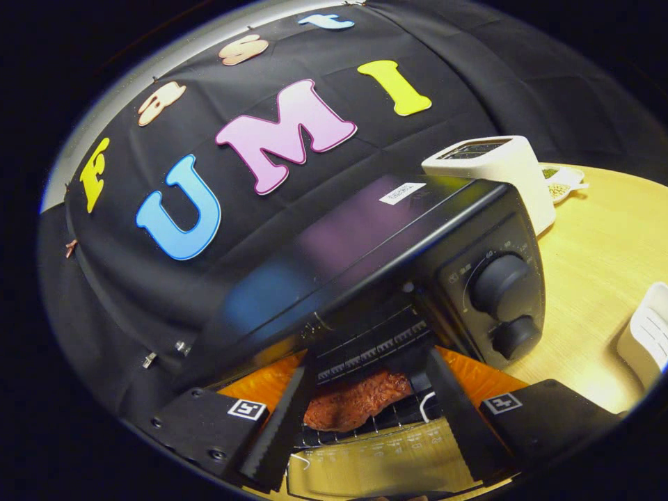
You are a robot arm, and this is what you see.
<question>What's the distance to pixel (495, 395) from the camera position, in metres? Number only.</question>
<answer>0.059</answer>
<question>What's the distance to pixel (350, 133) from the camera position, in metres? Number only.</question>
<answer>0.612</answer>
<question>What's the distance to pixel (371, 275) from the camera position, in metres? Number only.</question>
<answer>0.092</answer>
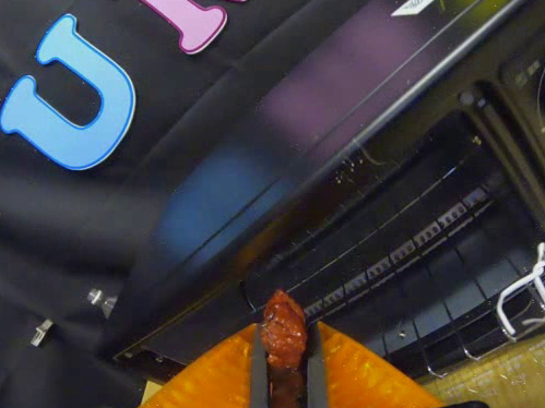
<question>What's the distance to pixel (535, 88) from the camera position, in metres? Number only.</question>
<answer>0.093</answer>
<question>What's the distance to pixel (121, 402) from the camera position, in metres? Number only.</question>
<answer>0.818</answer>
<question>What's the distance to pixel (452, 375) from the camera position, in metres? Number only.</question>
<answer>0.196</answer>
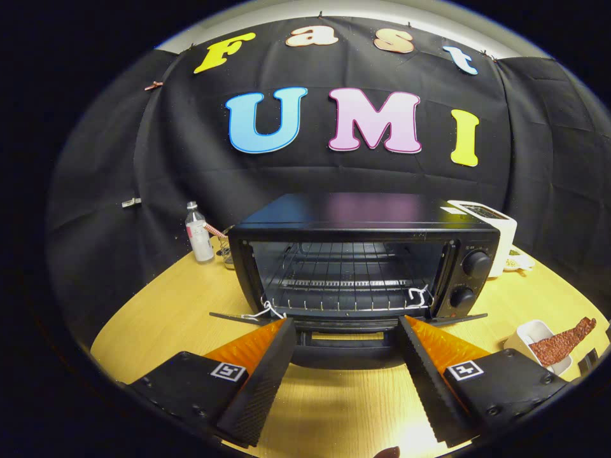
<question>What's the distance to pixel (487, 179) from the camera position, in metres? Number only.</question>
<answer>0.681</answer>
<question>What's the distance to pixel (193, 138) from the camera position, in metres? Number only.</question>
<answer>0.700</answer>
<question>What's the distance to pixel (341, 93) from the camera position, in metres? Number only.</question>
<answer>0.630</answer>
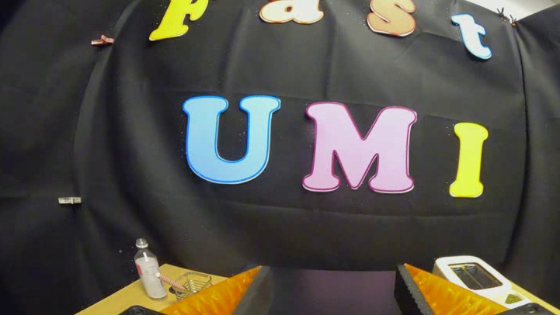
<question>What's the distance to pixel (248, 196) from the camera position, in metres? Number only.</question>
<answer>0.777</answer>
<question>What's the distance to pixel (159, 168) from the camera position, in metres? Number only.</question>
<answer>0.794</answer>
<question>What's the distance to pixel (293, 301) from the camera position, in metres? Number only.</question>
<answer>0.311</answer>
